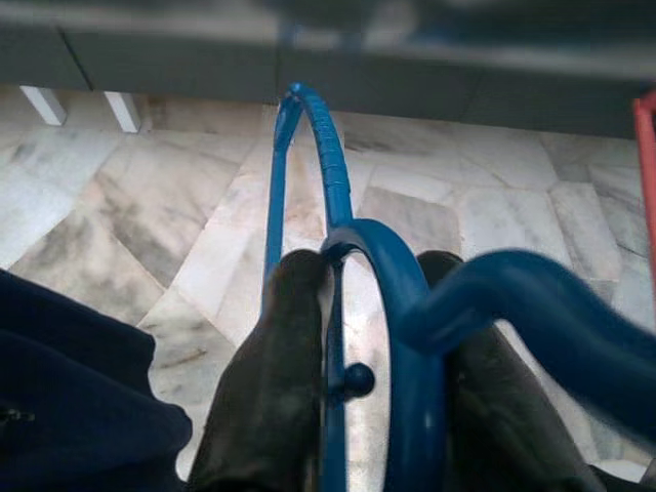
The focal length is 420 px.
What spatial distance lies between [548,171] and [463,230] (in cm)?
30.9

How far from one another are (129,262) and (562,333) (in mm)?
938

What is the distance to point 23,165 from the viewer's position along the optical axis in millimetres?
966

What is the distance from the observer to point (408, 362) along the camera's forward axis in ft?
0.217

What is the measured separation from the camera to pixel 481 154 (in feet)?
3.535

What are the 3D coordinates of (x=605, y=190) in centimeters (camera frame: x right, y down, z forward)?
(69.2, -14.3, 106.5)

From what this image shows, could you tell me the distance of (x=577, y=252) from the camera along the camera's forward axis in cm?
97.6

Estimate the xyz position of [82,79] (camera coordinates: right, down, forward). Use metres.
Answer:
(-0.495, -0.326, 0.807)

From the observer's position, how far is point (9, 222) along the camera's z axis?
89.8 cm

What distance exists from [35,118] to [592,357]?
1.288 m

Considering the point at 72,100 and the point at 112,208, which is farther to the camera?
the point at 72,100

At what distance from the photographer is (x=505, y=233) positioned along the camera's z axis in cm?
97.8

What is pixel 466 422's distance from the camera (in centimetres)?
6.3

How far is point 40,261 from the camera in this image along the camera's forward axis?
862 mm

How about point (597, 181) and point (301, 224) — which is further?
point (597, 181)

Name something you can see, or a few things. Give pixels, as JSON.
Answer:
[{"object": "blue hanger", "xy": [411, 339]}]

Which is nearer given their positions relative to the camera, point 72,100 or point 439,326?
point 439,326

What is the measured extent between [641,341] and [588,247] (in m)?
1.076
